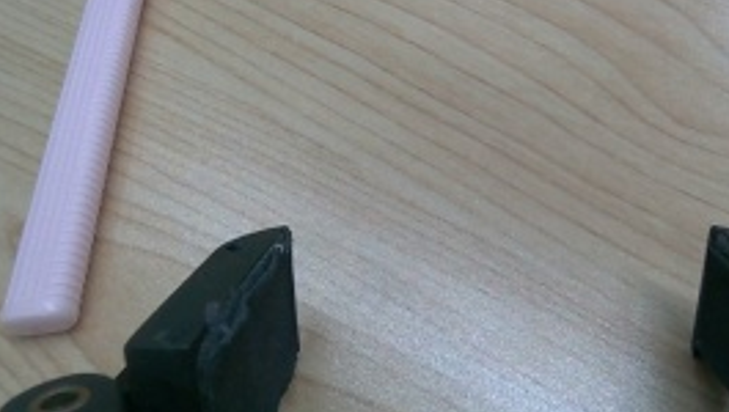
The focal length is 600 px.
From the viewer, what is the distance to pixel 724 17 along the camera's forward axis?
139mm

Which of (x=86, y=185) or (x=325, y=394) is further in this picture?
(x=86, y=185)

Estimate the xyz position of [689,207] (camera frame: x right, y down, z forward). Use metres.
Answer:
(0.065, 0.000, 0.113)

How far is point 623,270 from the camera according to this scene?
0.353 feet

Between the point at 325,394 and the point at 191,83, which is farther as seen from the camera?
the point at 191,83

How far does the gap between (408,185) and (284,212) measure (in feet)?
0.084

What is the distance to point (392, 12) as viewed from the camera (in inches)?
5.98

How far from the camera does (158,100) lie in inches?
5.67

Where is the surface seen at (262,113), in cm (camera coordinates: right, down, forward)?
(-2.2, -2.0, 13.8)

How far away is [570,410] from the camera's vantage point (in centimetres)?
9.6

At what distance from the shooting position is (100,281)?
12.0 cm

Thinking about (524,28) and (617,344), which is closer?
(617,344)

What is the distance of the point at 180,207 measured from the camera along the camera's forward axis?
0.127 m

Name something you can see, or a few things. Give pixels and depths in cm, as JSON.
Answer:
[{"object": "pink handle", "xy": [81, 138], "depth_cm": 13.2}]

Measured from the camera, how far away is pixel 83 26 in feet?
0.499

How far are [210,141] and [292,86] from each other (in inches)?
0.89
